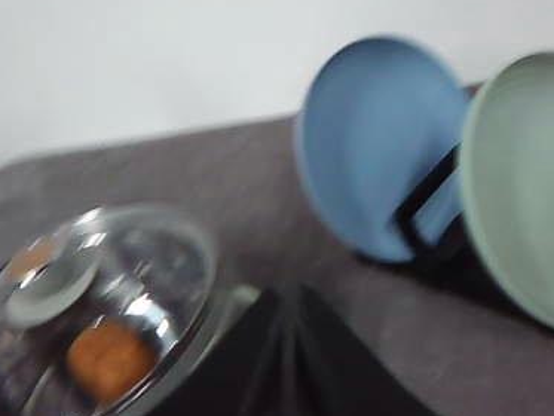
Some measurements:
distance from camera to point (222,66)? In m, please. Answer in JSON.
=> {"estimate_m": 0.901}
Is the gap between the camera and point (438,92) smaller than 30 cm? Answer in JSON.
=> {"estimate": false}
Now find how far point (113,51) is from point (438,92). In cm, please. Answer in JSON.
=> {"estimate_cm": 51.4}
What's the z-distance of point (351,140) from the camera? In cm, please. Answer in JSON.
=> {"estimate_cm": 58.4}
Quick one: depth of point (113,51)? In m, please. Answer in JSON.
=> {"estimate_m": 0.939}
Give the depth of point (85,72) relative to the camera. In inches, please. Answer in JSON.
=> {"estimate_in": 38.6}
